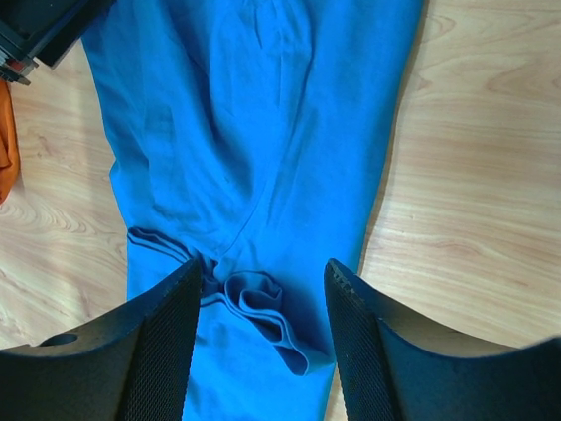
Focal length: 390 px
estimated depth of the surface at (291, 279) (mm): 254
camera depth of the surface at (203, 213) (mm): 268
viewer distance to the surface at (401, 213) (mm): 213
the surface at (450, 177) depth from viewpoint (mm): 195
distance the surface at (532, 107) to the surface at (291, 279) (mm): 160
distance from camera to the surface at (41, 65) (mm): 357
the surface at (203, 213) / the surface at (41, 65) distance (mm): 242
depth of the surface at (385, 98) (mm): 192
